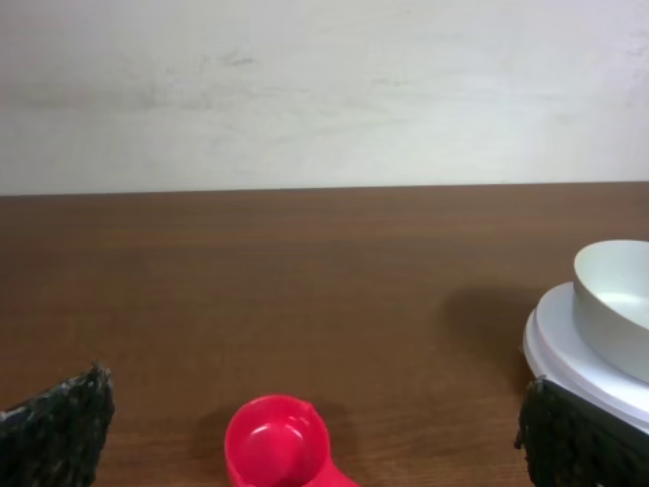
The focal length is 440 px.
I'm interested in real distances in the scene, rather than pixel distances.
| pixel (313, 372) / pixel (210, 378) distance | 0.076 meters |
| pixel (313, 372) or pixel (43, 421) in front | pixel (43, 421) |
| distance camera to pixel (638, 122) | 0.625 meters |
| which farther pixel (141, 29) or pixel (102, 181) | pixel (102, 181) |
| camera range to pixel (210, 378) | 0.323 meters |
